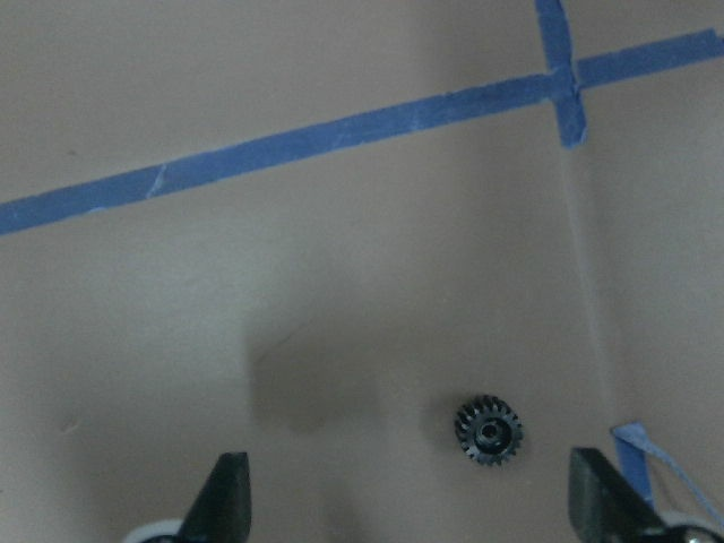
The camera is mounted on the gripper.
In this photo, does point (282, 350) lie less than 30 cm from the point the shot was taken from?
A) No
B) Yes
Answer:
B)
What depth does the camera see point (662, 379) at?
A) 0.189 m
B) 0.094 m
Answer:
A)
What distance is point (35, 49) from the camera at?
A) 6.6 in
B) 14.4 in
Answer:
A)
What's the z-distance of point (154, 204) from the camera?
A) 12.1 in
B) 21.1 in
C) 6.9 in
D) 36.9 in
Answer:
C)
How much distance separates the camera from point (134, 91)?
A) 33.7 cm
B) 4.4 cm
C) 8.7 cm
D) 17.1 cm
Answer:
D)
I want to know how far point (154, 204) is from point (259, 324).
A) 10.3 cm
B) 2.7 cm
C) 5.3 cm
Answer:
C)
